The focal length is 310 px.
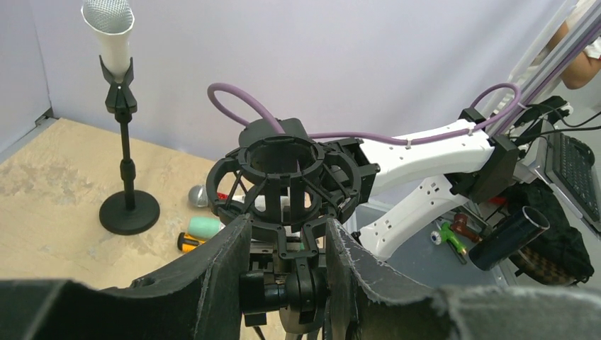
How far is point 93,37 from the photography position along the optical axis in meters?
0.656

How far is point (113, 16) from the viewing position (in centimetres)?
33.4

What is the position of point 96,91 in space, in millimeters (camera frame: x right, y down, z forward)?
(-510, -200, 737)

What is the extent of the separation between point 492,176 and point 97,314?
0.486m

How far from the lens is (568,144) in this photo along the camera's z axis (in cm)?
72.6

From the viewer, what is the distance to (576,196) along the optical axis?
0.565 metres

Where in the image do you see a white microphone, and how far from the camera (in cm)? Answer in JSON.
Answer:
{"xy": [110, 28], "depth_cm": 34.3}

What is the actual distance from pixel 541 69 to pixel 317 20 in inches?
18.15

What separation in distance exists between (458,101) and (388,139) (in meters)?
0.441

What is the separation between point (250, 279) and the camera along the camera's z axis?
0.401ft

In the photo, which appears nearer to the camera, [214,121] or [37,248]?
[37,248]

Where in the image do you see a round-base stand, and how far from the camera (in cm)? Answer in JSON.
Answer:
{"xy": [127, 212], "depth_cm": 61.3}

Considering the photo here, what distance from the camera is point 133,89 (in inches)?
28.77

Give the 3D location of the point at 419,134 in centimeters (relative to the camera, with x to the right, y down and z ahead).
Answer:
(15.4, -5.1, 41.0)

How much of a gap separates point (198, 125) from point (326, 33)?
0.394 m

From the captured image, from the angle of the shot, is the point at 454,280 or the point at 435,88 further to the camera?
the point at 454,280

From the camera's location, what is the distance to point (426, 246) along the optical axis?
845 mm

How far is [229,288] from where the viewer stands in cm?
9.9

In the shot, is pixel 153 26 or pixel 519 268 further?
pixel 519 268
